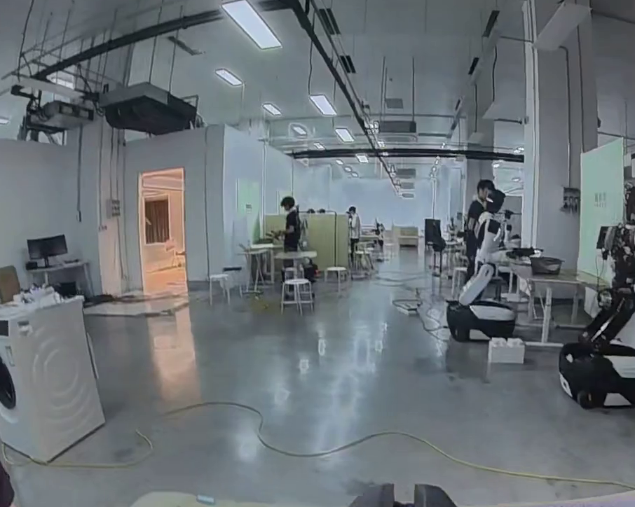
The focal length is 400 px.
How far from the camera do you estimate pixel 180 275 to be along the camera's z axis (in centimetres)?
712.8

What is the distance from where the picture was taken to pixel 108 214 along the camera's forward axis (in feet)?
22.504

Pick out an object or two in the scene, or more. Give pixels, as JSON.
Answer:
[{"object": "washing machine", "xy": [36, 383]}]

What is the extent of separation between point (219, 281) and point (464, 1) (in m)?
6.088

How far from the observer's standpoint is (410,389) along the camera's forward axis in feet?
8.825

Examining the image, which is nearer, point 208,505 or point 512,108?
point 208,505

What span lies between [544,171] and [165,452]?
5.711 meters

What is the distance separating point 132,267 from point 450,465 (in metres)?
6.859

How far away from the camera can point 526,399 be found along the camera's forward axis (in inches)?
91.51

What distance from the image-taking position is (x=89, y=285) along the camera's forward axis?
6.716m

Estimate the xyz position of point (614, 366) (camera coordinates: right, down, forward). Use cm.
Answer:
(189.1, 68.1, 197.4)

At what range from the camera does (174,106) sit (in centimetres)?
635.7

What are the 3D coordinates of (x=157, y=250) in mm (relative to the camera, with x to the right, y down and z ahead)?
(-2961, -138, 7095)

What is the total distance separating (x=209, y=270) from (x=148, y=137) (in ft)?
9.251

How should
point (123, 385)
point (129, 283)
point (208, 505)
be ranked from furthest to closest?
point (129, 283) > point (123, 385) > point (208, 505)

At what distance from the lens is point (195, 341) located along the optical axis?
4199 millimetres

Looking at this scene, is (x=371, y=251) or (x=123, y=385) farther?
(x=371, y=251)

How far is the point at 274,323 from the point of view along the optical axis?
4.768 m
